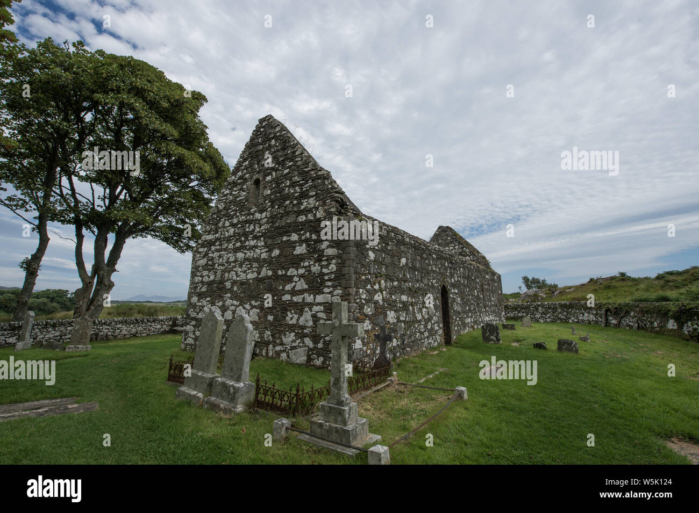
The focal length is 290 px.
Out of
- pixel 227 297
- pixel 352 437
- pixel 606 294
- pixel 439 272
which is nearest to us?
pixel 352 437

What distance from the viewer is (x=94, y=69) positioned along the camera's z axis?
48.1ft

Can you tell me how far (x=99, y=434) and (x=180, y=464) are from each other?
6.62 ft

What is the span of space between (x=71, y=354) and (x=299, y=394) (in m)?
12.7

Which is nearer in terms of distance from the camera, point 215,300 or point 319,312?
point 319,312

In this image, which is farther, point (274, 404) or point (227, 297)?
point (227, 297)

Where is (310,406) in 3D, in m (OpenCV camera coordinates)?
(-0.75, 2.91, 5.70)

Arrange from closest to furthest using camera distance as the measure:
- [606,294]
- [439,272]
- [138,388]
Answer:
1. [138,388]
2. [439,272]
3. [606,294]

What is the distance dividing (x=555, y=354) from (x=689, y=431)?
6.29 m

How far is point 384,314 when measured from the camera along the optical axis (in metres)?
9.73

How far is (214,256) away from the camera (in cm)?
1207

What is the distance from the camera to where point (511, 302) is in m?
32.0

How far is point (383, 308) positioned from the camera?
971 cm

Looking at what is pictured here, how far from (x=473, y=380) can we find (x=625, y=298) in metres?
21.9

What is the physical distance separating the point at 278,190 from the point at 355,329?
699cm

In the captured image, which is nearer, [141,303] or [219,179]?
[219,179]

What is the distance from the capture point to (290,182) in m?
10.2

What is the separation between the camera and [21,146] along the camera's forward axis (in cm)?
1473

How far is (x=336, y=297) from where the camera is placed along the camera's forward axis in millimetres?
8234

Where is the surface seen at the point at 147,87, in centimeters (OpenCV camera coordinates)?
(-1073, -897, 1567)

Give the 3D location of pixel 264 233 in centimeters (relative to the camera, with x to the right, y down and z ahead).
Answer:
(-302, -80, 1045)

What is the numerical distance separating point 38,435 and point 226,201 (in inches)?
364

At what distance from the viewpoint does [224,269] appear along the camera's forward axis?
11.5 m
